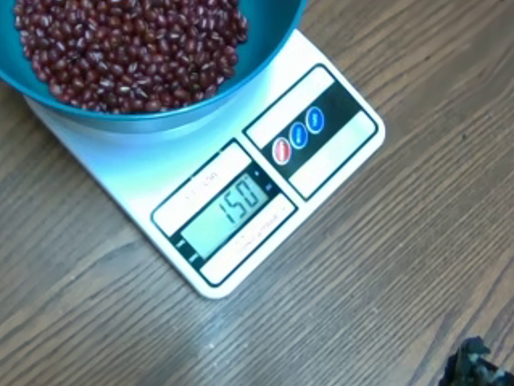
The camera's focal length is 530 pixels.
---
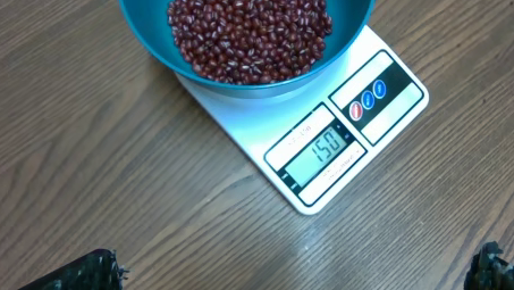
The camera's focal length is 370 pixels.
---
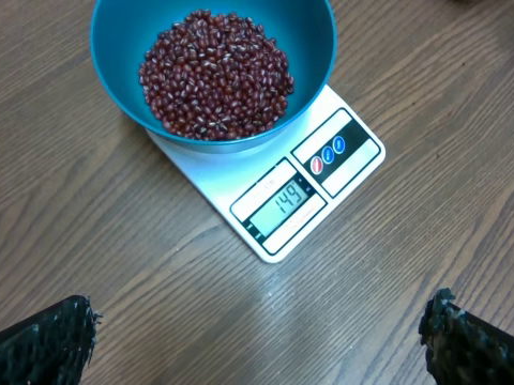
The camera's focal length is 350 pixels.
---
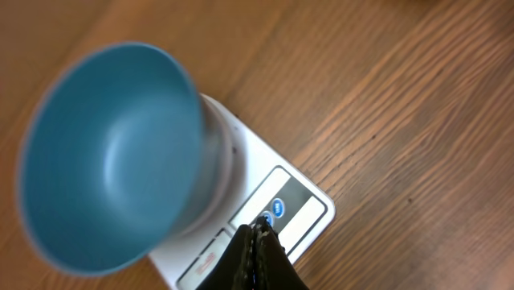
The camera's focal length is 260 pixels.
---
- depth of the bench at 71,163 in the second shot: 318 mm
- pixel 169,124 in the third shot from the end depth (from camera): 321 mm
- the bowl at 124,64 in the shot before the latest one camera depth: 267 mm
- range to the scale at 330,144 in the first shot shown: 317 mm
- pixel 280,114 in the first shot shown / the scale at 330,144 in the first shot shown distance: 35 mm
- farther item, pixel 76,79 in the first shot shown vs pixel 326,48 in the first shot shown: pixel 326,48 in the first shot shown
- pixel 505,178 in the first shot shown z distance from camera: 349 mm
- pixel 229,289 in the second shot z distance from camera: 288 mm
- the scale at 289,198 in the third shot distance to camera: 297 mm
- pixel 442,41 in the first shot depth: 368 mm
